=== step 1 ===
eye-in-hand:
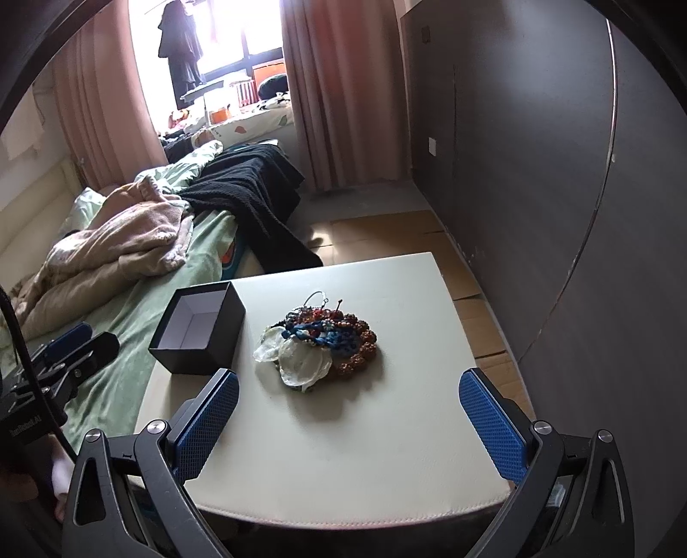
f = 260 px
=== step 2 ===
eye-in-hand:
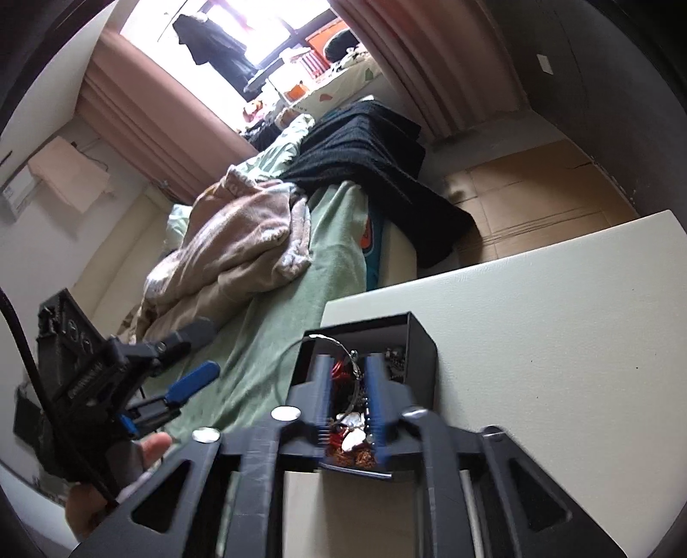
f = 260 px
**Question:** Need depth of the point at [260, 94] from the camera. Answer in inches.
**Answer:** The camera is 68 inches from the point at [260, 94].

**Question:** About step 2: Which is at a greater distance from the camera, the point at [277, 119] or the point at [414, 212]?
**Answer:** The point at [277, 119] is the farther one.

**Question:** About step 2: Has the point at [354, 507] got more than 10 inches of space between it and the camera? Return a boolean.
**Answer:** False

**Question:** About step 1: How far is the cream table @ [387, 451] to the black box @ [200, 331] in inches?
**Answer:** Straight line: 12 inches.

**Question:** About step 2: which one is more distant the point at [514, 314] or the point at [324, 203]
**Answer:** The point at [324, 203], it's more distant.

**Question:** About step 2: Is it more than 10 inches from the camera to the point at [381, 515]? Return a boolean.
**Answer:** False

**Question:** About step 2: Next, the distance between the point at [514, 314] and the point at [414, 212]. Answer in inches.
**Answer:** 21 inches

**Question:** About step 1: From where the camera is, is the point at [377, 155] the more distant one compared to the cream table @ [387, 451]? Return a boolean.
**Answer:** True

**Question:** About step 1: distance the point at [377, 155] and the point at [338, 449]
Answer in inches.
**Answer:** Looks like 63 inches.

